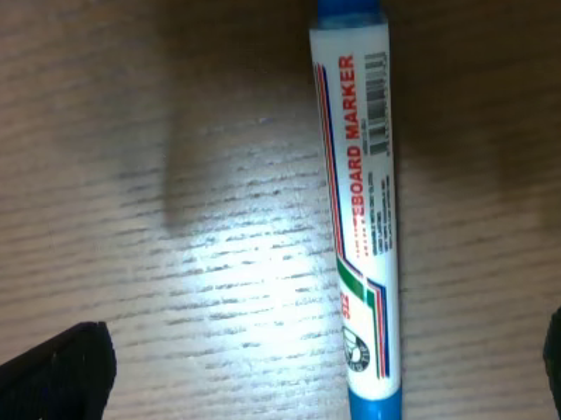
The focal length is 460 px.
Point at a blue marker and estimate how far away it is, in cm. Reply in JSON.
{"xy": [350, 34], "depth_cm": 8.6}
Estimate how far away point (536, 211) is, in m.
0.114
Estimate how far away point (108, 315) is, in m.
0.132
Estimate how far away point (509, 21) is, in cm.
9.9
